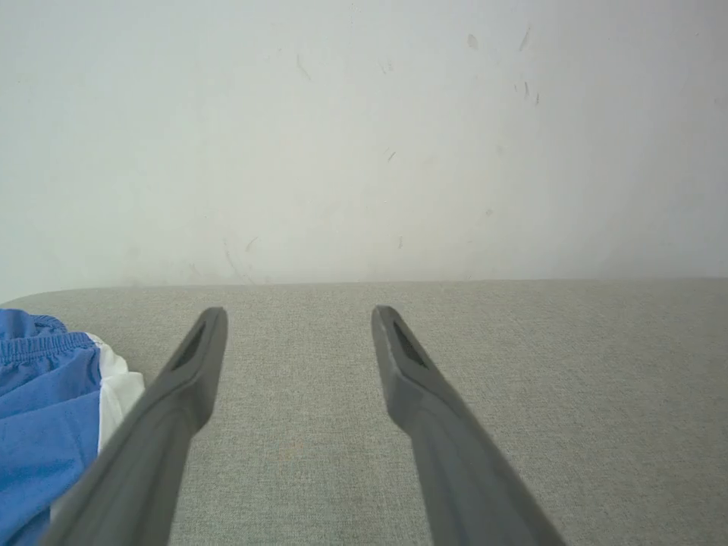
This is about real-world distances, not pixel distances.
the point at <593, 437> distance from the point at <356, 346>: 17.4 cm
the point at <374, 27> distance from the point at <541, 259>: 41.8 cm
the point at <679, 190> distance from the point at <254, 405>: 66.5 cm
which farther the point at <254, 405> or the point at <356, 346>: the point at <356, 346>
